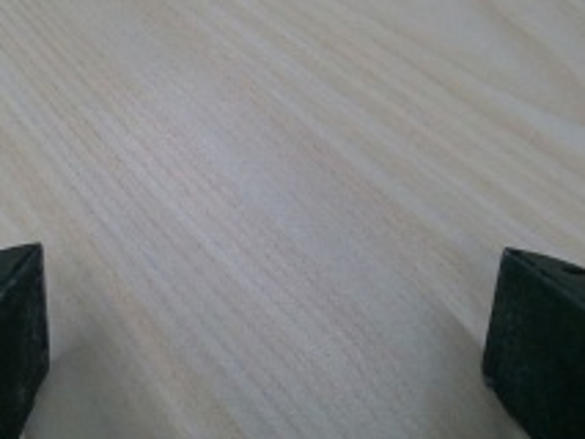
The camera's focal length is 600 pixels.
Measured from the camera, the farther of the spot at (366,78) and the spot at (347,256) is the spot at (366,78).
The camera is separated from the spot at (83,135) by 12.3cm.
Seen from the camera, the spot at (350,283) lies at a depth of 11.4cm.
A string stretched from the spot at (347,256) to the spot at (350,283) would measure 0.6cm.
